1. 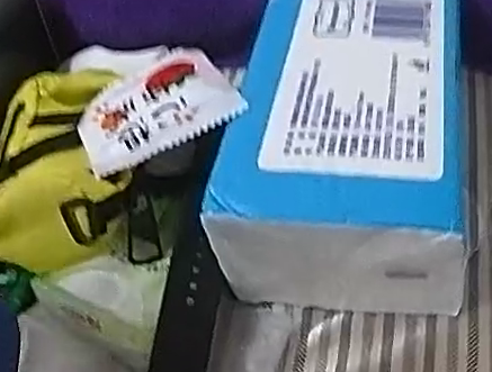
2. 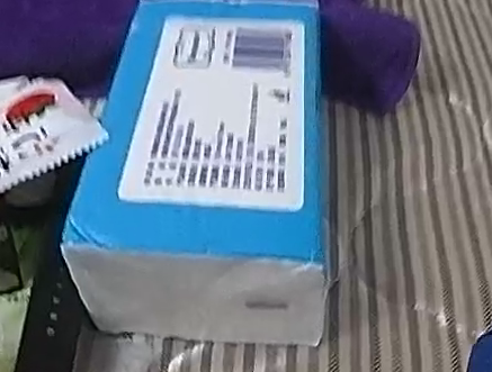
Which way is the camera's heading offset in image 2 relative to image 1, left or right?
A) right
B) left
A)
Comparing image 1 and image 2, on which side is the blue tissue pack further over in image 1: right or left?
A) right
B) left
A)
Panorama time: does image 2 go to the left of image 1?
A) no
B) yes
A)
